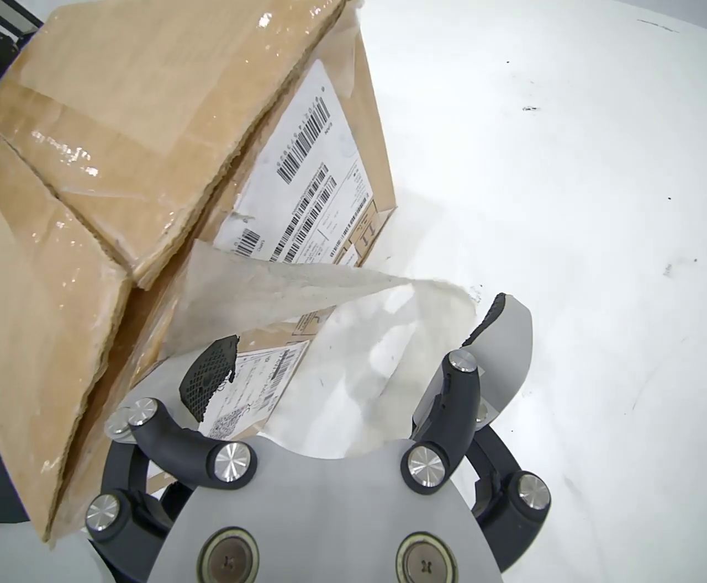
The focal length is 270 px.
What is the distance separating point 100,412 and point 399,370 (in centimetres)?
17.9

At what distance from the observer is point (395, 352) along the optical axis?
214mm

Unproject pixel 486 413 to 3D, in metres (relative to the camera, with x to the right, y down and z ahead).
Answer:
(0.046, 0.039, 0.079)

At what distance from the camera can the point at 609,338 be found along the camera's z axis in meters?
0.168

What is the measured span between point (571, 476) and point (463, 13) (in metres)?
0.417

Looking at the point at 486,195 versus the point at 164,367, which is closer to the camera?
the point at 164,367

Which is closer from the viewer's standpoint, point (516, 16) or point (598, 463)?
point (598, 463)

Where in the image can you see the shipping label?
(320, 182)

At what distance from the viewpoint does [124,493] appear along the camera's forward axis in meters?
0.063

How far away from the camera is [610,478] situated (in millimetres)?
154

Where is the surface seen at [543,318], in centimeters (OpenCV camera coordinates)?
(14.9, 2.3, 18.4)

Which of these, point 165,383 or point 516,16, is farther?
point 516,16

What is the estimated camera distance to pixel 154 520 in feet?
0.204

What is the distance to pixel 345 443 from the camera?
21.4 centimetres

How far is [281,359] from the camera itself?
200 millimetres

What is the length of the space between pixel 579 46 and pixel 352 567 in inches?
14.88

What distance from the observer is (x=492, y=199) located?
208 millimetres

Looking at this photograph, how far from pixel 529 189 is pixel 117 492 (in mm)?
280
